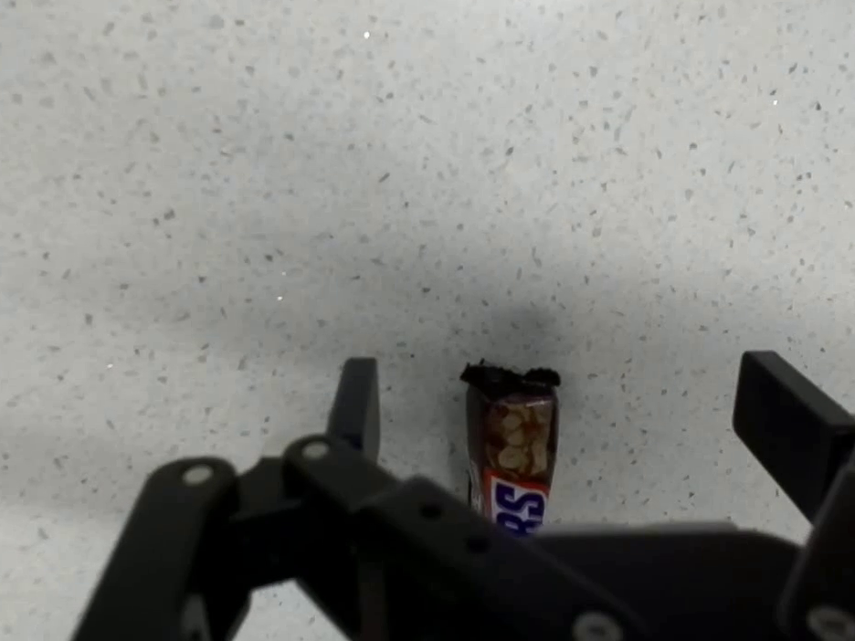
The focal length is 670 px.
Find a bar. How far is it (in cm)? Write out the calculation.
Location: (516, 440)
Edge pixels: (468, 446), (556, 449)
Apparent size = sqrt((556 - 468)^2 + (449 - 446)^2) = 88 px
Actual size ≈ 2.9 cm
Distance = focal length * actual size / apparent size = 670 * 2.9 / 88 = 22.1 cm
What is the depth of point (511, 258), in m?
0.222
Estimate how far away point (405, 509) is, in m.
0.090
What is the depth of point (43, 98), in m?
0.182
